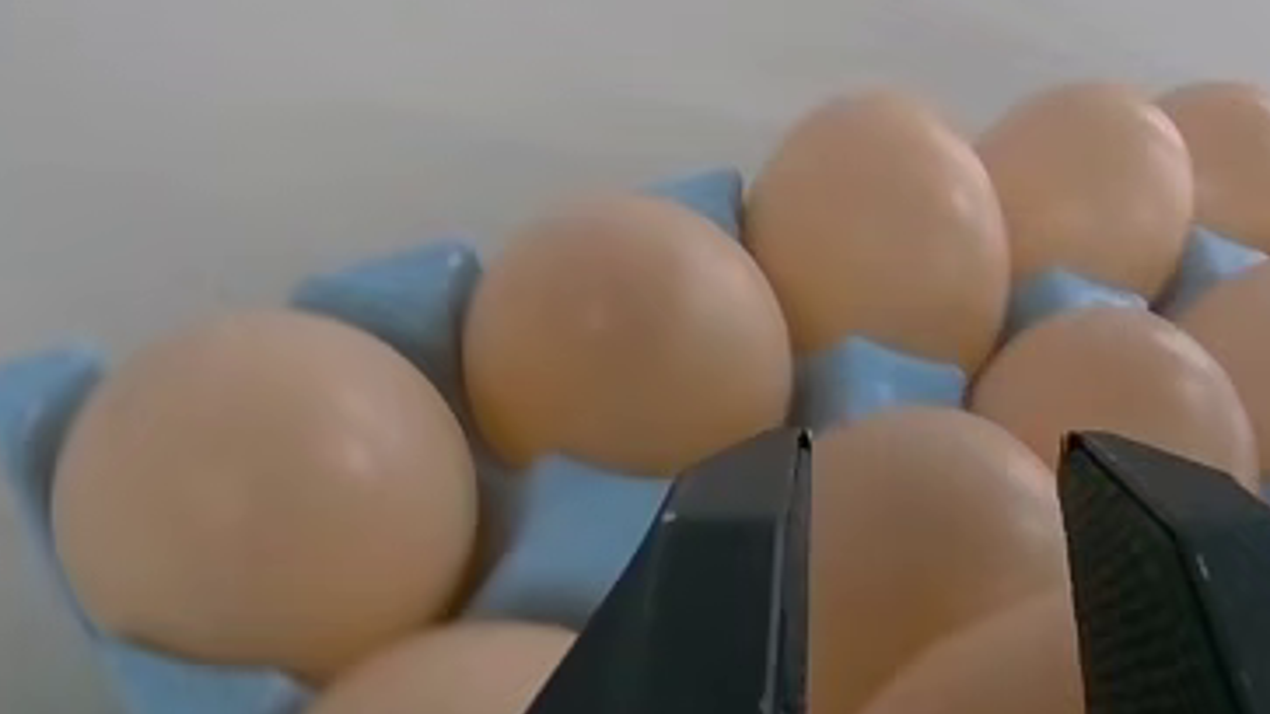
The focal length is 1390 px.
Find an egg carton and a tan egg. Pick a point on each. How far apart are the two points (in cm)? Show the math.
Egg carton: pixel (572, 523), depth ≈ 14.6 cm
Tan egg: pixel (267, 474), depth ≈ 12.9 cm
Offset in the image plane ≈ 2.6 cm
Depth offset = 14.6 − 12.9 = 1.7 cm
Total distance = √(offset in the image plane² + depth offset²) = √(2.6² + 1.7²) = 3.1 cm
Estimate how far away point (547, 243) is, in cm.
16.0
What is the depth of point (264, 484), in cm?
12.9
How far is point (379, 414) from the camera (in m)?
0.14
